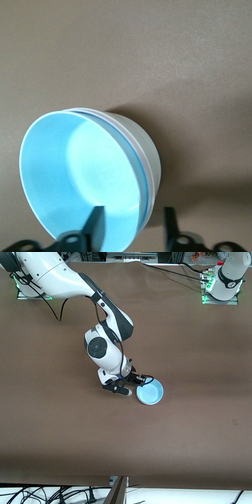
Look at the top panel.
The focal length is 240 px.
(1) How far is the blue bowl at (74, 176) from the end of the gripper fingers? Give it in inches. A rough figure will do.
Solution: 4 inches
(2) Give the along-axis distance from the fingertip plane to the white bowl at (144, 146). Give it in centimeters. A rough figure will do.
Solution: 3 centimeters
